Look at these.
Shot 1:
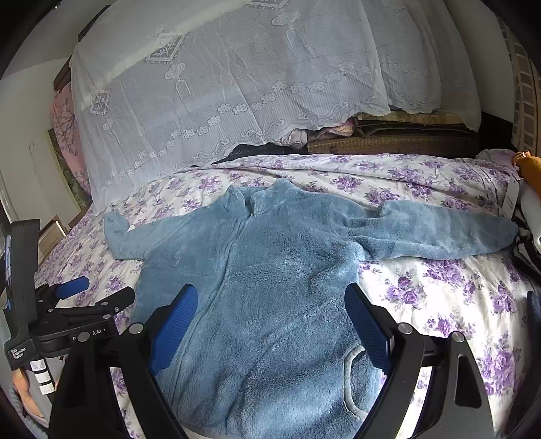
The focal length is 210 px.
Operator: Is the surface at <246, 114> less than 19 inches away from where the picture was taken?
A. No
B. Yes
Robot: A.
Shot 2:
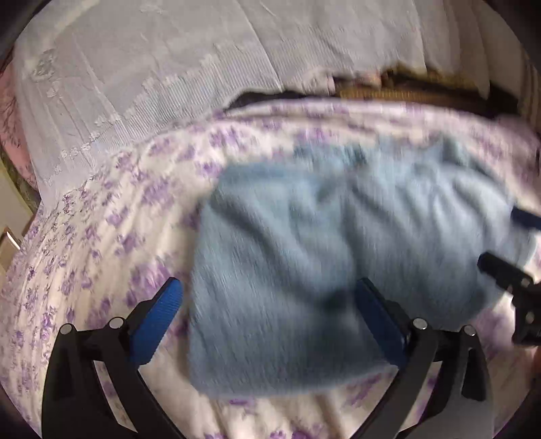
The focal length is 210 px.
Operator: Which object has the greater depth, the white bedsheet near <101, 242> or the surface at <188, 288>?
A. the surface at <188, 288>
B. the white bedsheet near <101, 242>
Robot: B.
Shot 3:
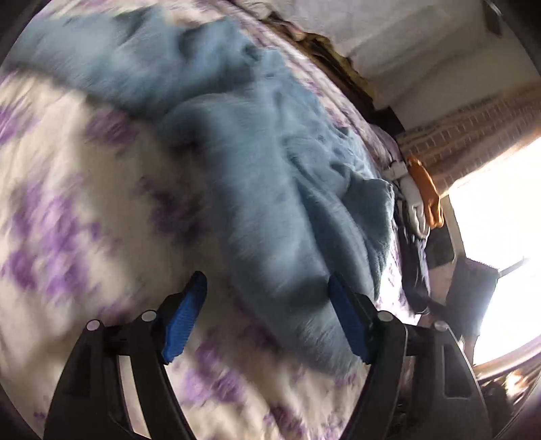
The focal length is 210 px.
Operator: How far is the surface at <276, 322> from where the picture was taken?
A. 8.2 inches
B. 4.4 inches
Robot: B.
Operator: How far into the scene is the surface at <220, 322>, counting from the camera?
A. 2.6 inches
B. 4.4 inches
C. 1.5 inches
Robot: B.
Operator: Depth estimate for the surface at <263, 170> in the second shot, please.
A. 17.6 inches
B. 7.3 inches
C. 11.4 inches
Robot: B.
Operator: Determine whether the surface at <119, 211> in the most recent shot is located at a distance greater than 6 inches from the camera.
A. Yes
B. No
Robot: B.
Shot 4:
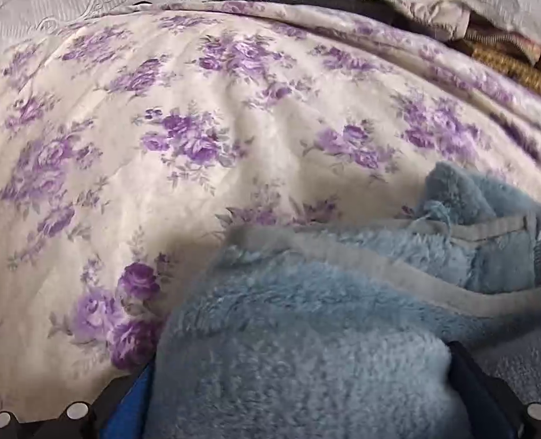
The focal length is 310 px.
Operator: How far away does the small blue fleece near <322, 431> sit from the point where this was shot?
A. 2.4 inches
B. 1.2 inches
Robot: A.
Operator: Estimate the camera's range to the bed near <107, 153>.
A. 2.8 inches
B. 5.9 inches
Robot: B.
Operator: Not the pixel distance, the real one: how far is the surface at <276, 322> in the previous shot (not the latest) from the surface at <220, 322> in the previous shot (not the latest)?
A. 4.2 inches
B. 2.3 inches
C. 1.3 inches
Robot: C.
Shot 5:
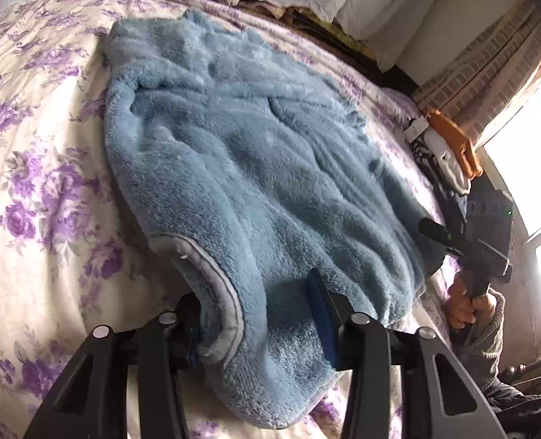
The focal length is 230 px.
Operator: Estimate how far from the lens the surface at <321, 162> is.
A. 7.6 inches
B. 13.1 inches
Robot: A.
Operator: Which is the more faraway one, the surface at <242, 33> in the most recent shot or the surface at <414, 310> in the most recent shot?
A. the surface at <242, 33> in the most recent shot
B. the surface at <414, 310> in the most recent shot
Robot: A.
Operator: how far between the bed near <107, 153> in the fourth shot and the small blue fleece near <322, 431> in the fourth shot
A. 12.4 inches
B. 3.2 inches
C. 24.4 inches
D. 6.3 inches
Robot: D.
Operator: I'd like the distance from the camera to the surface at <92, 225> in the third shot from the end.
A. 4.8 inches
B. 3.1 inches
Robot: B.
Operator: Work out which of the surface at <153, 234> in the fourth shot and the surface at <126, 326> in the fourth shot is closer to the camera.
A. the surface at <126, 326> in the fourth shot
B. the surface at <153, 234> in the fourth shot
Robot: A.
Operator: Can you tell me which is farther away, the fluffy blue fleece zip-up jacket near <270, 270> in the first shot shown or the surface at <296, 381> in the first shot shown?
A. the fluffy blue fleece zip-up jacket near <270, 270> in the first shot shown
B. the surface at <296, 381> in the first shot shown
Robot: A.
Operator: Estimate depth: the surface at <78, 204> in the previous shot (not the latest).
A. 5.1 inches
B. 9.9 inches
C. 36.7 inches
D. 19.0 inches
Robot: A.
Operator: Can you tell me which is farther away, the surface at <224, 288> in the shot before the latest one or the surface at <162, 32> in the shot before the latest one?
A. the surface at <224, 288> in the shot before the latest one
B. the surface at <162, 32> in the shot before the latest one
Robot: B.
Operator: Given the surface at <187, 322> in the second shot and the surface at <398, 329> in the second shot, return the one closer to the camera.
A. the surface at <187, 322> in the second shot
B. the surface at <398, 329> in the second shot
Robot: B.
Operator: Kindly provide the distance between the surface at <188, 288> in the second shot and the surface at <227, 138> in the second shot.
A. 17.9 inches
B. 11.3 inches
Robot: B.
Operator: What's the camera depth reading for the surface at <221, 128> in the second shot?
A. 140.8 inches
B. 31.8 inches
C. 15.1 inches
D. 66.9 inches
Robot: C.
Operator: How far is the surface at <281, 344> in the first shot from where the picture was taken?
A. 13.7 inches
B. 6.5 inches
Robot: B.
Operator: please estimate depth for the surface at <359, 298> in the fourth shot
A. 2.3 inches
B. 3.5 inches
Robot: B.
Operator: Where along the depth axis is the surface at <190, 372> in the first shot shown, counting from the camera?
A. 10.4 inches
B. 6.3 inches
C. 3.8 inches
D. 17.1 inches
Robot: B.
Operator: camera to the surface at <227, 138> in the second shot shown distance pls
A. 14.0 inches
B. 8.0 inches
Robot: A.
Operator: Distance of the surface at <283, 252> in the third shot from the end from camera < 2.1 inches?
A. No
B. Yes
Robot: A.
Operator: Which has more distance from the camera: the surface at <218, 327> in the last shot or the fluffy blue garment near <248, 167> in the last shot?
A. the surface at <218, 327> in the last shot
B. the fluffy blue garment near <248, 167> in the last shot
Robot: B.
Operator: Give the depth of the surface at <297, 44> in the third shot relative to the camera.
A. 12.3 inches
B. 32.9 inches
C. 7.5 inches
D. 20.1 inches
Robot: D.
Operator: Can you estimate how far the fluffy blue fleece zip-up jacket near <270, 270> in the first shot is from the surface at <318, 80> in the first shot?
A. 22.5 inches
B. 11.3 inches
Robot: A.
